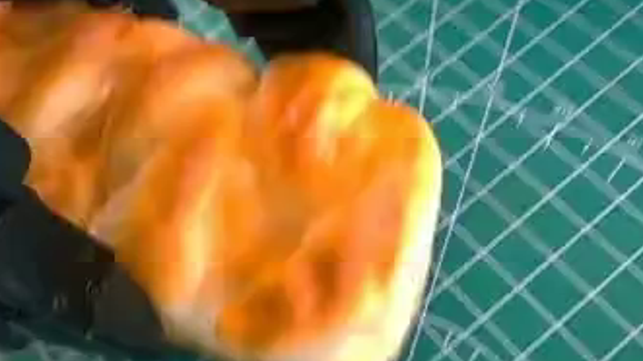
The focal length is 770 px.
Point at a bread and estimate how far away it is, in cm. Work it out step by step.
Location: (269, 200)
Edge pixels: (161, 315), (219, 46)
Size in pixels = √((219 - 161)² + (315 - 46)²) = 275 px
Physical size ≈ 4.6 cm
Depth = focal length · physical size / size in pixels = 770 · 4.6 / 275 = 12.9 cm
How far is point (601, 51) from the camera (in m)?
0.18
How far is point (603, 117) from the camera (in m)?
0.17
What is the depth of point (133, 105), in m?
0.13
